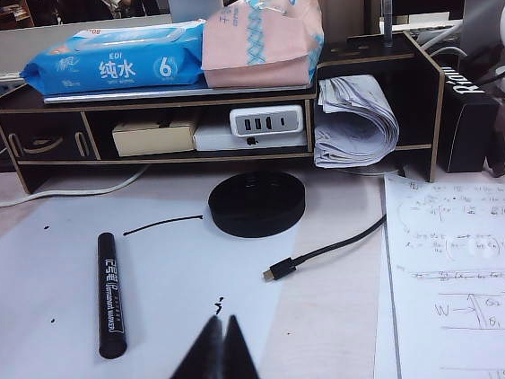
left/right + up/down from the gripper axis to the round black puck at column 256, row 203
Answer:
Left 0.4 centimeters, down 17.3 centimeters
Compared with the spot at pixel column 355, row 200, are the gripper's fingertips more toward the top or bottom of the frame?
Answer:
Bottom
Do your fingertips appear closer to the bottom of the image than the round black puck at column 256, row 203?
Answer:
Yes
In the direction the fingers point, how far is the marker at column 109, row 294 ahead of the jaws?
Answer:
Approximately 15.2 centimeters
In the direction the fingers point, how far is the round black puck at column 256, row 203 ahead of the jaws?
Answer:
Approximately 27.2 centimeters
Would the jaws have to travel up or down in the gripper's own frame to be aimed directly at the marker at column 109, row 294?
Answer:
Down
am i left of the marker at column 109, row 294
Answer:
No
